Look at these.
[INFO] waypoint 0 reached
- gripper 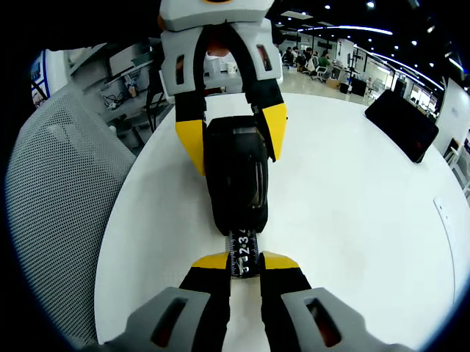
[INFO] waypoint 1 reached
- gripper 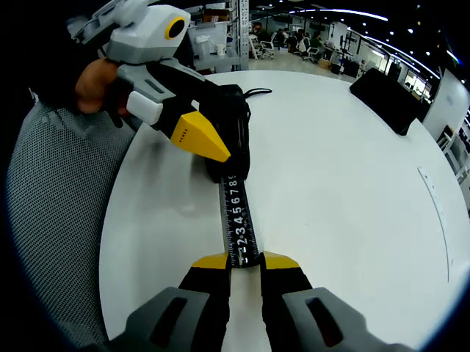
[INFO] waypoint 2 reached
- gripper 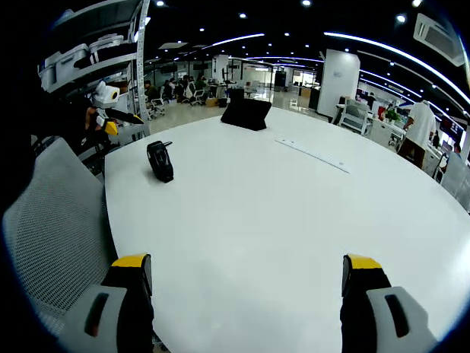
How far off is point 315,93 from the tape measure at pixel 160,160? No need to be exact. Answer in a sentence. The segment joining the tape measure at pixel 160,160 and point 315,93 has a length of 5891 mm.
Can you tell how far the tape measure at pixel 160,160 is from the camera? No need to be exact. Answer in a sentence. In camera coordinates, the tape measure at pixel 160,160 has a depth of 355 mm.
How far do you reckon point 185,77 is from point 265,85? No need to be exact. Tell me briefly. The distance separating point 185,77 and point 265,85 is roughly 3003 mm.
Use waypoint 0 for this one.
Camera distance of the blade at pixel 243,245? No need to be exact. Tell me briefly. The blade at pixel 243,245 sits 116 mm from the camera.
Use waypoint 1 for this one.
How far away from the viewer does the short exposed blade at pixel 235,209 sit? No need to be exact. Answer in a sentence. The picture puts the short exposed blade at pixel 235,209 at a depth of 137 mm.
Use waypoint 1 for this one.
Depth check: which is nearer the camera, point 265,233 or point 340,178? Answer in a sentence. Of point 265,233 and point 340,178, the shallower in depth is point 265,233.
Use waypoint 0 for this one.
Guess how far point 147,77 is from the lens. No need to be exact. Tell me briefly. The z-distance from the camera to point 147,77 is 860 mm.
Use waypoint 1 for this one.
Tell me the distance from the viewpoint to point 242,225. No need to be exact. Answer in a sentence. As far as I can tell, point 242,225 is 127 mm from the camera.
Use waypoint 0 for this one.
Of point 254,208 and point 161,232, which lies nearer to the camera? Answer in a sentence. Of point 161,232 and point 254,208, the one nearer the lens is point 254,208.
